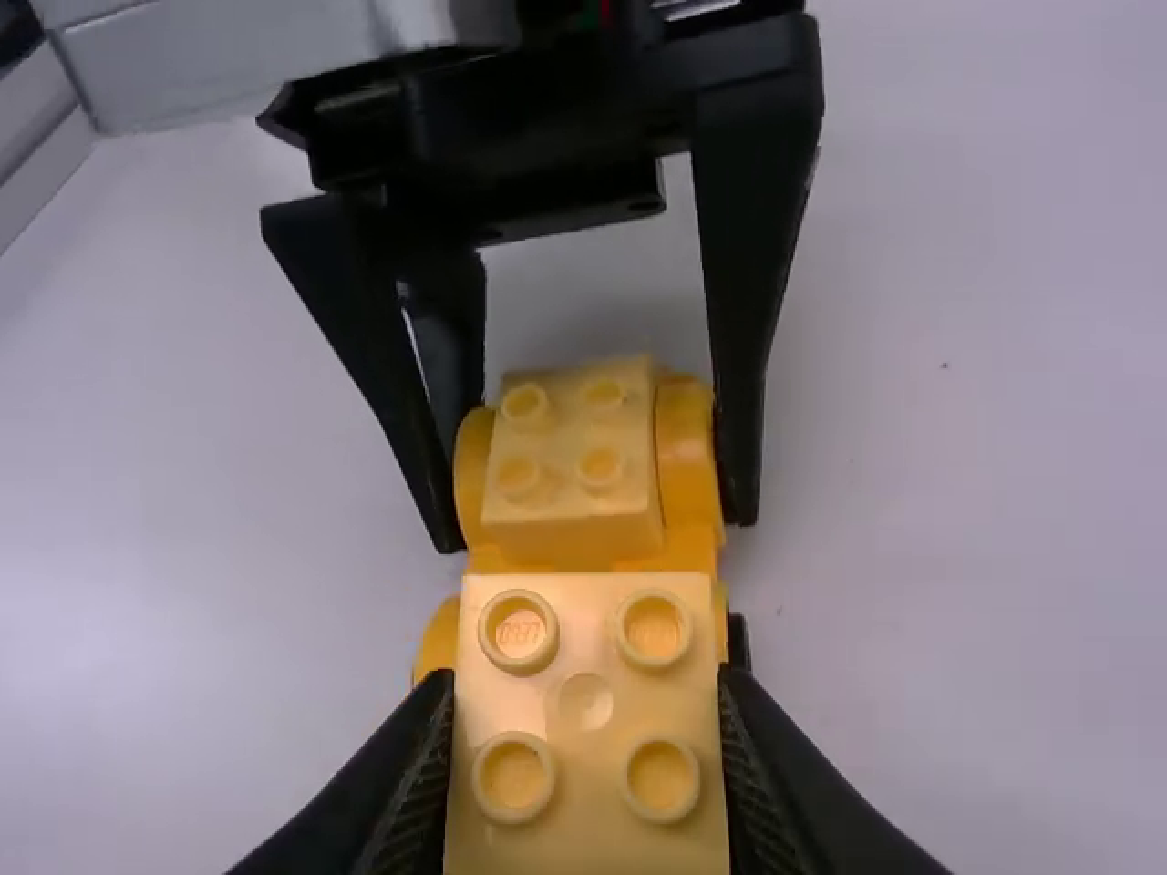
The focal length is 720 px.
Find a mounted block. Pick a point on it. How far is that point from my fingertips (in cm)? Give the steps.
Where the fingertips would meet: at (591, 708), depth ≈ 9.5 cm
Mounted block: at (568, 456), depth ≈ 12.3 cm
Ahead = object depth − fingertip depth = 12.3 − 9.5 = 2.8 cm
Right of the fingertips ≈ -0.4 cm
Down from the fingertips ≈ -3.3 cm
Distance = √(ahead² + right² + down²) = √(2.8² + (-0.4)² + (-3.3)²) = 4.3 cm
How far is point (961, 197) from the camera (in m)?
0.214
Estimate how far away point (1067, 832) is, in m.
0.123
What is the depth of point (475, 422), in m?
0.144
